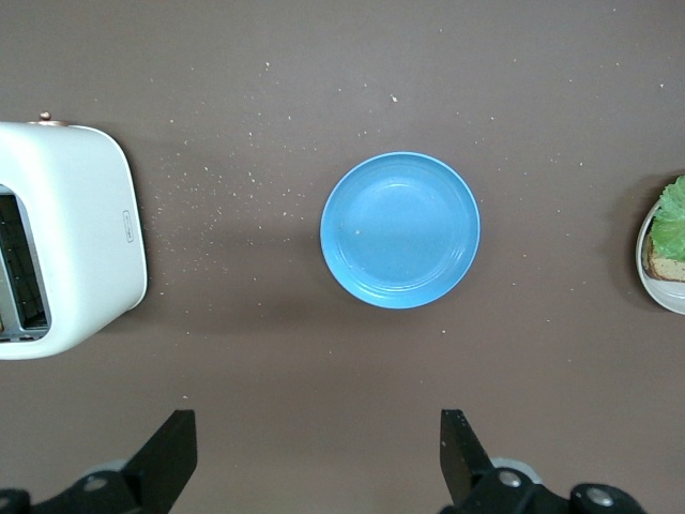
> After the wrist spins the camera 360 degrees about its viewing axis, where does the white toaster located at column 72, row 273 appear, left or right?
left
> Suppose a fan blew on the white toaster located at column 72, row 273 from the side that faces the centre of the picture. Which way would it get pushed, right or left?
left
